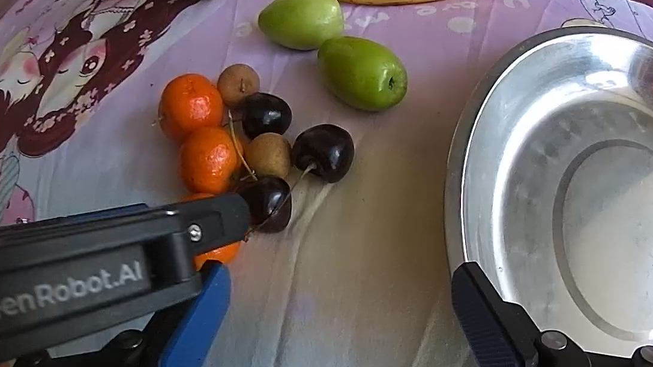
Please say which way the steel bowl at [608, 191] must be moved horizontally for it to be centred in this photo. Left.
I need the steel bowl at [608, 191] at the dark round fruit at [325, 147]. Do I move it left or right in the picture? Left.
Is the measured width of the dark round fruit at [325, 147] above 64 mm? No.
